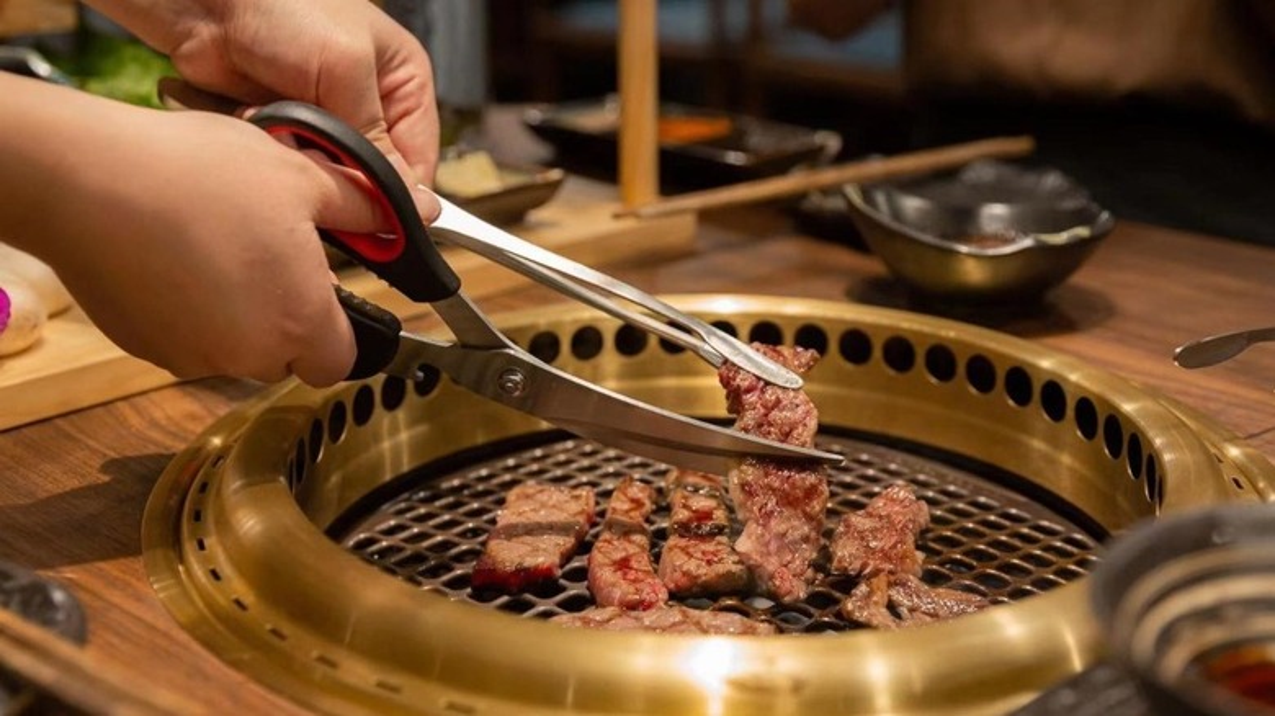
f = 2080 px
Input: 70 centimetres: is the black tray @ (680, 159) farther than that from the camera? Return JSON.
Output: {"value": true}
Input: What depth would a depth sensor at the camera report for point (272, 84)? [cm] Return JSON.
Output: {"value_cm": 78.7}
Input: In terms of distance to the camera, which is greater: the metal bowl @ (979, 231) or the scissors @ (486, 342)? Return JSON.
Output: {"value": "metal bowl"}
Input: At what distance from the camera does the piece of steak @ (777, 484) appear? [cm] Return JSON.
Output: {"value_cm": 72.3}
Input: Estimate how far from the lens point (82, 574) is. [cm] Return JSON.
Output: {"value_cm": 68.3}
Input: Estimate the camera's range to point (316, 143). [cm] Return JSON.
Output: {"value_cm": 68.5}
